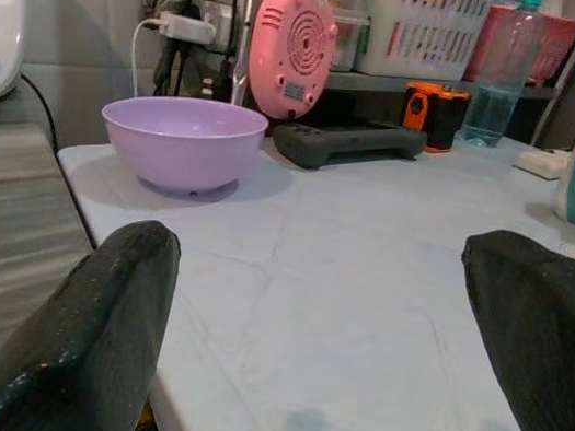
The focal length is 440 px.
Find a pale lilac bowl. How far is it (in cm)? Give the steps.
Location: (183, 143)
Edges: (113, 144), (259, 144)
Apparent size = 259 − 113 = 146 px
Actual size ≈ 12.4 cm
Depth = focal length × actual size / apparent size = 440 × 12.4 / 146 = 37.4 cm
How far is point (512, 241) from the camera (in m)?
0.088
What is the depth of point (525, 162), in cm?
63.9
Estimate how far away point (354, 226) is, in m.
0.393
